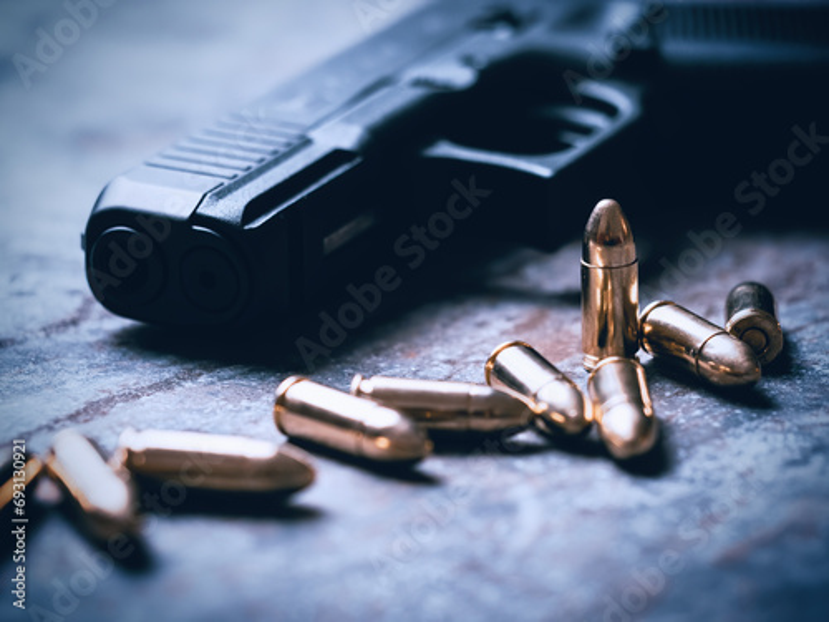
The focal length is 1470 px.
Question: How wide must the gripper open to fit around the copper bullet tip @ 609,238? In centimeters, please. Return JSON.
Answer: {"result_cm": 0.8}

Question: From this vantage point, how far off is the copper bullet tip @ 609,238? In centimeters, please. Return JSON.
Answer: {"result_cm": 24.3}

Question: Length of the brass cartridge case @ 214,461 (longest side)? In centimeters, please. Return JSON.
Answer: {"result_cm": 2.8}

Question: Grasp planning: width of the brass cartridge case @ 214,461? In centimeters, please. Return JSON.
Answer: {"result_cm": 0.8}

